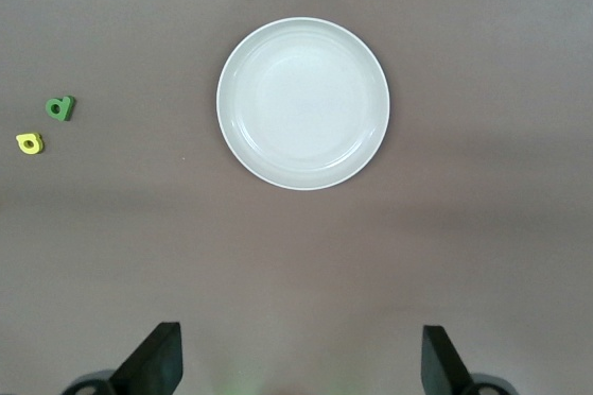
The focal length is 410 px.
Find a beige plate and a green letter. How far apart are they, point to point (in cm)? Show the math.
Beige plate: at (302, 103), depth ≈ 48.6 cm
Green letter: at (62, 107), depth ≈ 48.3 cm
Offset in the image plane ≈ 28.6 cm
Depth offset = 48.6 - 48.3 = 0.3 cm
Total distance = √(offset in the image plane² + depth offset²) = √(28.6² + 0.3²) = 28.6 cm
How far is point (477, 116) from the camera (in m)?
0.495
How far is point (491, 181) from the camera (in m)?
0.524
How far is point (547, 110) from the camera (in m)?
0.494
